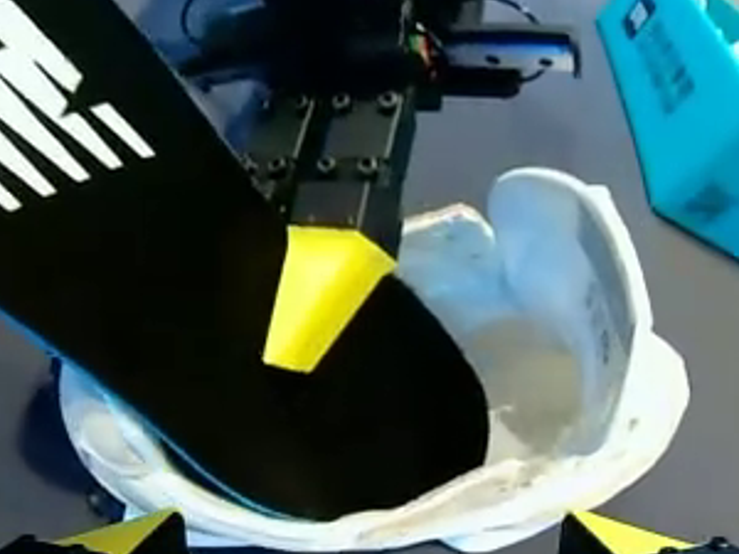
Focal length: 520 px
Calculate the distance from the insole located at (57, 195) to the point at (18, 299). Tell me briefly.
Close to 1.9 centimetres.
Distance between the point at (57, 107) and the point at (304, 274) please
Tell me briefly.
Roughly 7.0 centimetres in a straight line.
Which of the point at (304, 274) or the insole located at (57, 195) is the shorter distance from the camera? Tell me briefly.
That would be the insole located at (57, 195).
Say the depth of the point at (57, 107). Tell me briefly.
7.5 centimetres, roughly.
Between the point at (365, 454) and the point at (153, 247), what's closest to the camera? Tell me briefly.
The point at (153, 247) is nearer the lens.
